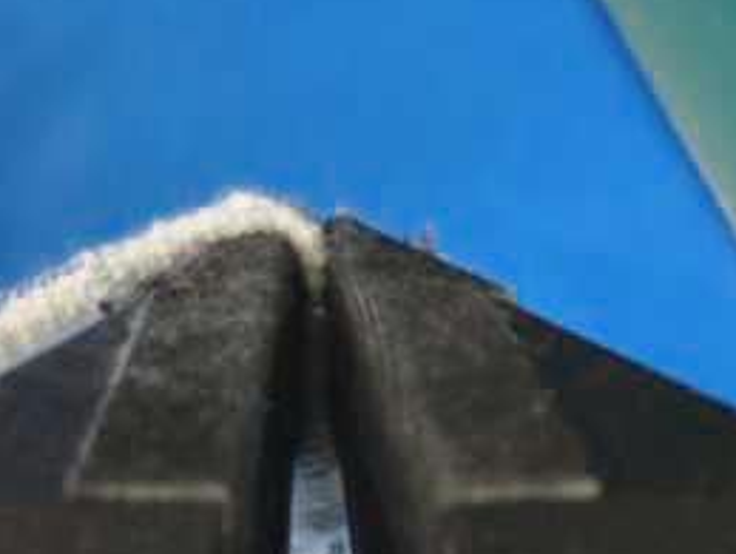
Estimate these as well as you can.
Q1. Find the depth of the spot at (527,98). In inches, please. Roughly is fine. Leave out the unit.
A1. 15

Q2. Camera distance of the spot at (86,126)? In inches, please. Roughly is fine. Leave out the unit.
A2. 15

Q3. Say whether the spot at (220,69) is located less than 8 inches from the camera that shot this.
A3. No.

